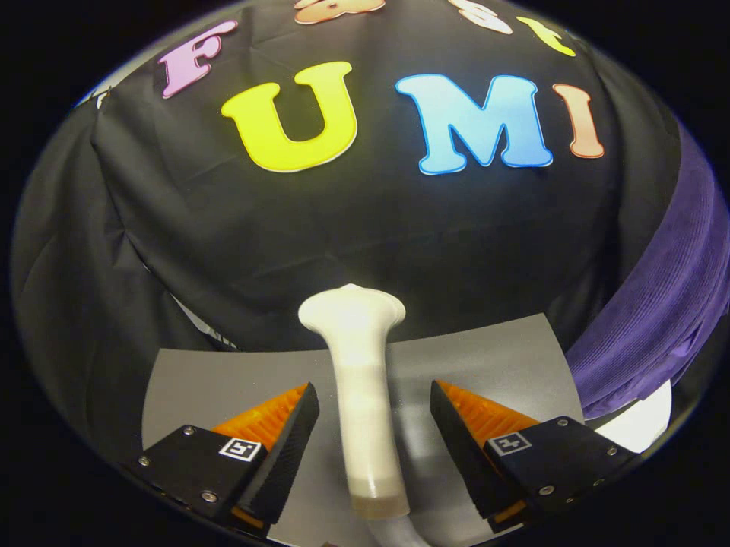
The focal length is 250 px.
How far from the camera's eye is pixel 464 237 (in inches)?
24.23

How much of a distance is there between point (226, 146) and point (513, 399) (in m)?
0.710

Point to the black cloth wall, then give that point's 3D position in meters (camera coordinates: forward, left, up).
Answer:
(362,228), at (0.611, 0.007, 0.129)

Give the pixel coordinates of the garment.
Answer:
(667, 304)

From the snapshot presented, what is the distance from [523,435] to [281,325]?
0.826 m

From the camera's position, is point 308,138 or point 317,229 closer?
point 308,138

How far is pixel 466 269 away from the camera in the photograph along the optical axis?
0.672 metres

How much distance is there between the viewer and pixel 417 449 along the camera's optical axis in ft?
0.494

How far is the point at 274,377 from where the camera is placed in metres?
0.222

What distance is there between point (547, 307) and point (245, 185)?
3.491ft

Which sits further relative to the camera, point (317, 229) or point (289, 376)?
point (317, 229)

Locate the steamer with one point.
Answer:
(358,380)

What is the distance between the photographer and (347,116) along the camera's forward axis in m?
0.443

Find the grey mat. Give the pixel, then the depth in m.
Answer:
(499,357), 0.195 m

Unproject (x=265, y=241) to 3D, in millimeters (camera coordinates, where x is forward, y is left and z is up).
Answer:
(612, 261, 99)

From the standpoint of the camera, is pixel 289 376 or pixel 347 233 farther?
pixel 347 233

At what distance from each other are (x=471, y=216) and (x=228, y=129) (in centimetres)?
64.5

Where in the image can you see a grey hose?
(399, 532)

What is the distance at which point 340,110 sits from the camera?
0.432 metres

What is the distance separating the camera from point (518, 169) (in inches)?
18.78

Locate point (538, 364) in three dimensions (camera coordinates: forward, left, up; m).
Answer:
(0.177, -0.163, -0.096)

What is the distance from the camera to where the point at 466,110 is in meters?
0.407
